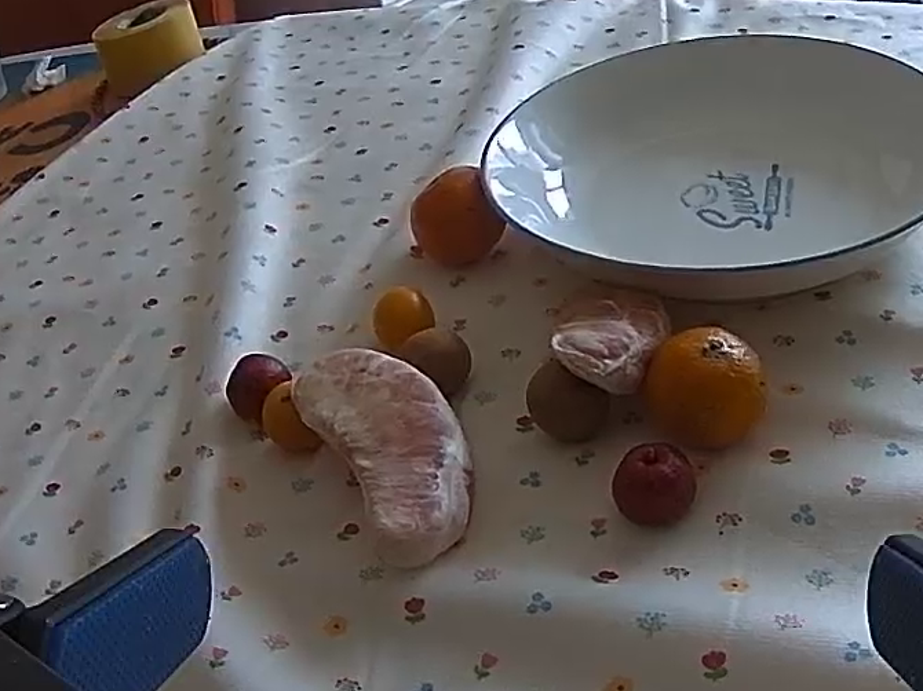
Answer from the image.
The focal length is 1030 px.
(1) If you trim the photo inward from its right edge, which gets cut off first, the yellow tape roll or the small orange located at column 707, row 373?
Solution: the small orange
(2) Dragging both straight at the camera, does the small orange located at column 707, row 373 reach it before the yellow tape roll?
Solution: yes
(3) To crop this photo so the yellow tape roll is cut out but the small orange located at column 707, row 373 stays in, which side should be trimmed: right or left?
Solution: left
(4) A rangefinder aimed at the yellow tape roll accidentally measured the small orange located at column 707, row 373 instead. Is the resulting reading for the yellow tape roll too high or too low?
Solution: too low
